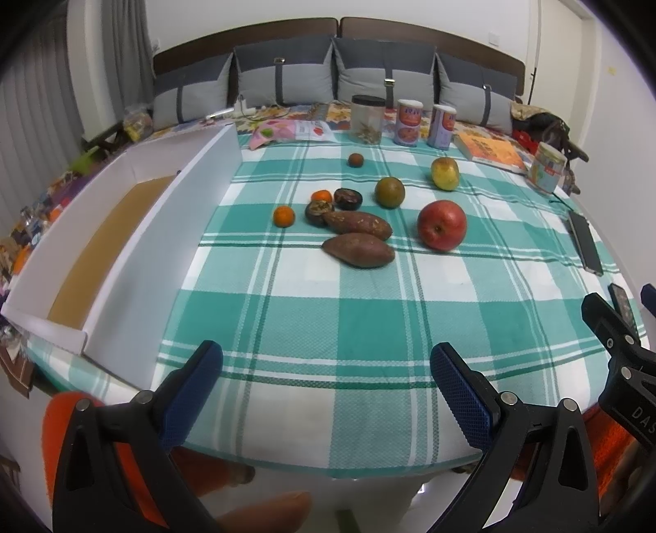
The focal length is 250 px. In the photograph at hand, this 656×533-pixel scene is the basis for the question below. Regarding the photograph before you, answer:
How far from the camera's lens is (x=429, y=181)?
0.447 meters

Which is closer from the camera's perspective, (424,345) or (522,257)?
(424,345)

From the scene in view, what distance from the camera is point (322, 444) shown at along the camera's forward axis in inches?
7.00

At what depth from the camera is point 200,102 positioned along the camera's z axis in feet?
3.598

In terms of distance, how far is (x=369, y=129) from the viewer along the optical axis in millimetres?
545

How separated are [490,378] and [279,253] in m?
0.291

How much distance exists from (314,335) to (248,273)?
0.380ft

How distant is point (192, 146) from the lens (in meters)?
0.453

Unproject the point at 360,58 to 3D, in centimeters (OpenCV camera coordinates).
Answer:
(18.9, -113.2, 98.1)

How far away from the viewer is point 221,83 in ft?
3.588

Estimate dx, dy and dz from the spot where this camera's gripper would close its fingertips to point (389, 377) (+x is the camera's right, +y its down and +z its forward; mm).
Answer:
(60, 63, 84)

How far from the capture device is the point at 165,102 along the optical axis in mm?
1059

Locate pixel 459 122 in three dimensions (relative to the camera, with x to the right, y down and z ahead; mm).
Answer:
(756, -830, 1091)

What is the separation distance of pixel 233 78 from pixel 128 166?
1104 mm

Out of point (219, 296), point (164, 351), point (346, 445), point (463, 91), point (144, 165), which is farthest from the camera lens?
point (463, 91)

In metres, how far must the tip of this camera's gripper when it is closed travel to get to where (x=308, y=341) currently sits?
0.118

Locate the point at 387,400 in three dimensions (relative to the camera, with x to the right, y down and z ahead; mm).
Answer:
(56, 115, 200)

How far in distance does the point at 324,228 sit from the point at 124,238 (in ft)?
1.193

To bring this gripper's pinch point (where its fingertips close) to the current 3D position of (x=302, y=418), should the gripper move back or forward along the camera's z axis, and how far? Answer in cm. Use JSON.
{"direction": "forward", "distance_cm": 6.2}

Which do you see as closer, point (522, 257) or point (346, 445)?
point (346, 445)

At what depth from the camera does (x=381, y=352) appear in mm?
232

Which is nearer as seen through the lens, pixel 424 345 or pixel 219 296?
pixel 424 345

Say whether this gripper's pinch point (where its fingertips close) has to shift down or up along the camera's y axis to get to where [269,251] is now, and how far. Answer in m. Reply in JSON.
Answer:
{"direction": "up", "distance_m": 0.061}

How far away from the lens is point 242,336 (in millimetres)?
246

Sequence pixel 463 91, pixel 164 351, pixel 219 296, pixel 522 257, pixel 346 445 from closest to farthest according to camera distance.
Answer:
pixel 346 445 < pixel 164 351 < pixel 219 296 < pixel 522 257 < pixel 463 91

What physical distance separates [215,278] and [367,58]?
4.504 feet

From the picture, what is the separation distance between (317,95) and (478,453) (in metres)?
1.488
